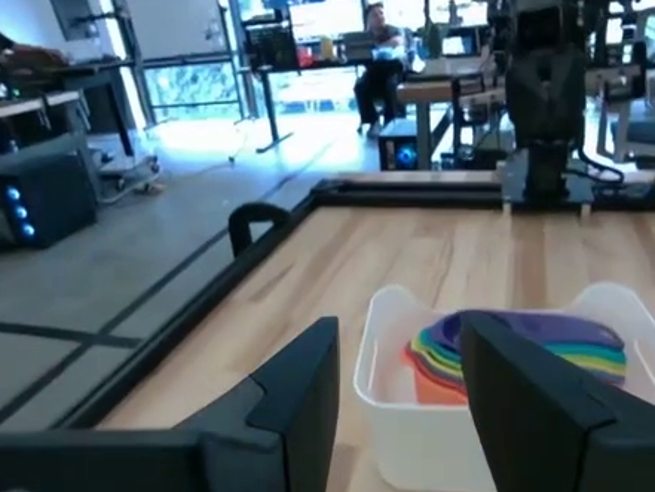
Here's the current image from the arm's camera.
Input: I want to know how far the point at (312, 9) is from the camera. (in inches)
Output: 167 inches
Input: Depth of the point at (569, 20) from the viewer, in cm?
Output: 50 centimetres
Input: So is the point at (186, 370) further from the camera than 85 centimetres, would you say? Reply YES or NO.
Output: NO
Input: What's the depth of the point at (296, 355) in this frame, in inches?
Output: 3 inches
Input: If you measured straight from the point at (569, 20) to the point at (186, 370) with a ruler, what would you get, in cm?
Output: 55 centimetres
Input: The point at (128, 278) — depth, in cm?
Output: 293 centimetres
